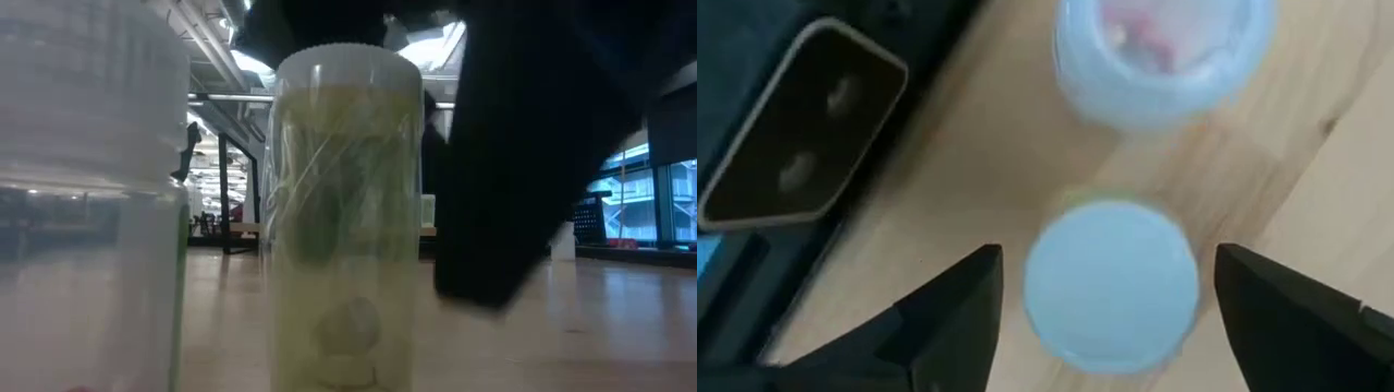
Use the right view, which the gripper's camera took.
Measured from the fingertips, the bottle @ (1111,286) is 3.5 centimeters away.
